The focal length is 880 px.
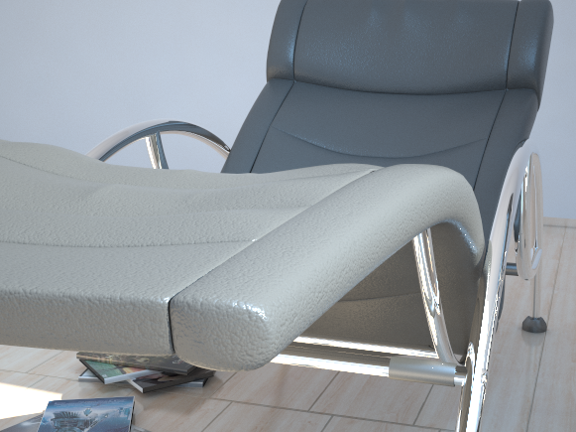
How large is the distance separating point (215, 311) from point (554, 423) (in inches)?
62.3

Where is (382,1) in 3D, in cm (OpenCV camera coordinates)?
(25, -57, 236)

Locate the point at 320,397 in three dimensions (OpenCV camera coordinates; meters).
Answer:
(0.08, 0.44, 2.11)

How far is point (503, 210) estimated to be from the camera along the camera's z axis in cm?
133

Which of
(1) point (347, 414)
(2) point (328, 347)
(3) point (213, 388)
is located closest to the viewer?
(2) point (328, 347)

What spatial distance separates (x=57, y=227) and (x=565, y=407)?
1.57 meters

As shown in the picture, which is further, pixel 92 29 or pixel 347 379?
pixel 92 29

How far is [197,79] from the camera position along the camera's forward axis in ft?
14.7

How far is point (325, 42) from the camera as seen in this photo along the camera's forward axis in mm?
2339

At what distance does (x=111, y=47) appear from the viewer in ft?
15.1

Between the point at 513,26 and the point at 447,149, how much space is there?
1.34 ft

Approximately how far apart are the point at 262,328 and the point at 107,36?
424 centimetres

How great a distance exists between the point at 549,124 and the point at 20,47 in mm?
2750

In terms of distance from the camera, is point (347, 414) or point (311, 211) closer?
point (311, 211)

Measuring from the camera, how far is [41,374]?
7.43 feet

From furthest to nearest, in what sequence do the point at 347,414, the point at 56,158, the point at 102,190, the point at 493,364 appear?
the point at 493,364, the point at 347,414, the point at 56,158, the point at 102,190

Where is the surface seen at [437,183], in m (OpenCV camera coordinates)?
(0.16, -0.04, 0.94)

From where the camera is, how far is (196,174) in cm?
110

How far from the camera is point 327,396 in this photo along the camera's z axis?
211 cm

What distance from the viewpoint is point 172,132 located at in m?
1.93

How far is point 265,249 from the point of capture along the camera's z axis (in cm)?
66

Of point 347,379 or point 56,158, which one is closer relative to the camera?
point 56,158

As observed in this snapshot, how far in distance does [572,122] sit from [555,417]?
2.22m
